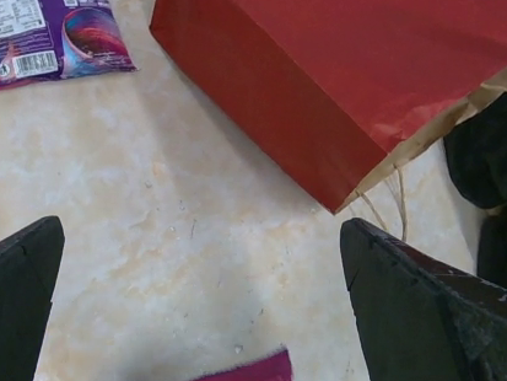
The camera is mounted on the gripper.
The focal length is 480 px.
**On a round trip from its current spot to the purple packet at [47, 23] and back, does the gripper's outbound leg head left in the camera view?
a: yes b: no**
a

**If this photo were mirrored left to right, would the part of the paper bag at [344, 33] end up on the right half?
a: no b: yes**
a

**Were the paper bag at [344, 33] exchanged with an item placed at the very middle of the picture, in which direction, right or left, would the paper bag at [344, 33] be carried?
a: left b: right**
a

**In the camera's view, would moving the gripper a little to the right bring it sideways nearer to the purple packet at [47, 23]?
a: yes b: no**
b

